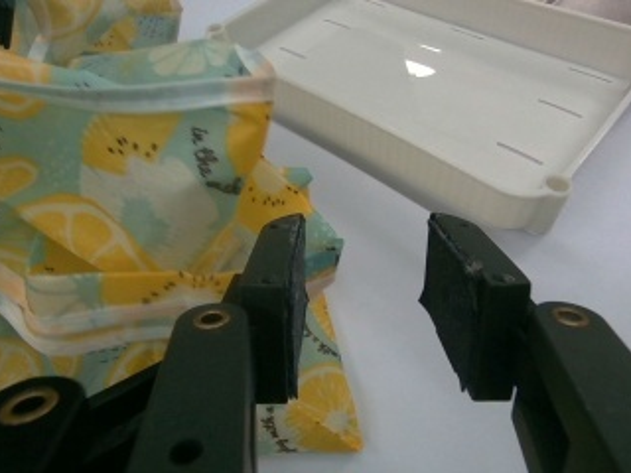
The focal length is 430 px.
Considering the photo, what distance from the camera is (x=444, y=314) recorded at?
9.1 centimetres

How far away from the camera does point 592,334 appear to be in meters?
0.064

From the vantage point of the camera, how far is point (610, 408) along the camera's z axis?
0.164 feet

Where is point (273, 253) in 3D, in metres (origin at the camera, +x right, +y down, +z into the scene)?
(-0.008, 0.003, 0.087)

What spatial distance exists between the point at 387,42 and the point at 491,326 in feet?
1.270

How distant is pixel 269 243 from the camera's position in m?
0.091

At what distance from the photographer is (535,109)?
1.049 ft

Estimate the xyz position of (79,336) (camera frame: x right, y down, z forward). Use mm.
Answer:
(-71, 30, 135)

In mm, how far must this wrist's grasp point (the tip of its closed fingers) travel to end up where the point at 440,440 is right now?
128

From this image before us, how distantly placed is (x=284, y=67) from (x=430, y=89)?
0.136 meters

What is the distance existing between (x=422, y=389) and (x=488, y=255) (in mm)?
149

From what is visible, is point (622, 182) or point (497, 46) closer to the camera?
point (622, 182)

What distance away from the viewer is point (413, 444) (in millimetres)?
196

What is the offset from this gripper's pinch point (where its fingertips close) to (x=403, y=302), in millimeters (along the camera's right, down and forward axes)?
(34, 31, 130)

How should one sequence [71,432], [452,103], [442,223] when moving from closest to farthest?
1. [71,432]
2. [442,223]
3. [452,103]

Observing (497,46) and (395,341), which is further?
(497,46)

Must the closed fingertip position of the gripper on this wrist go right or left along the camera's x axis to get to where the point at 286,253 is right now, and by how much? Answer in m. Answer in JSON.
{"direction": "left", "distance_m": 0.022}

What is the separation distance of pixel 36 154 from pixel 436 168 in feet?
0.679

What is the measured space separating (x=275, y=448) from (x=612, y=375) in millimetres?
172

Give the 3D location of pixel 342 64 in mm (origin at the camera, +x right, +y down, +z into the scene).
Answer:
(25, -158, 389)

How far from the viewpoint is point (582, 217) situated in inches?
10.20

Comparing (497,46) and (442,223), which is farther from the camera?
(497,46)

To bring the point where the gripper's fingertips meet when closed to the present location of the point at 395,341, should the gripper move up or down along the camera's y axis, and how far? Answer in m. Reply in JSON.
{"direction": "down", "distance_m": 0.050}

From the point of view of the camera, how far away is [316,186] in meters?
0.307

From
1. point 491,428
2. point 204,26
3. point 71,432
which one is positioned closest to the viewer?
point 71,432

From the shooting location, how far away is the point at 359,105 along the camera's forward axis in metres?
0.349

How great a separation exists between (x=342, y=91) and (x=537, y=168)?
171 mm
